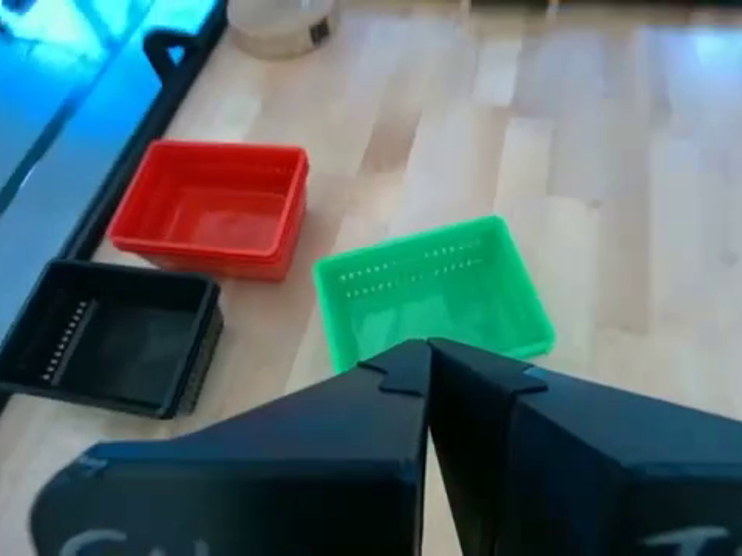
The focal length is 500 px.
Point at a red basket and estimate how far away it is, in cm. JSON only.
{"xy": [209, 216], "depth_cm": 46.6}
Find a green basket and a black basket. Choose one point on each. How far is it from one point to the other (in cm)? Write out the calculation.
Green basket: at (436, 284), depth ≈ 40.7 cm
Black basket: at (116, 331), depth ≈ 42.3 cm
Difference across the image ≈ 27.2 cm
Depth difference = 42.3 − 40.7 = 1.6 cm
Straight-line distance = √(difference across the image² + depth difference²) = √(27.2² + 1.6²) = 27.2 cm
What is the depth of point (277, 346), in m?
0.404
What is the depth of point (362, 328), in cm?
39.9
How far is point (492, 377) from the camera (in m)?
0.072
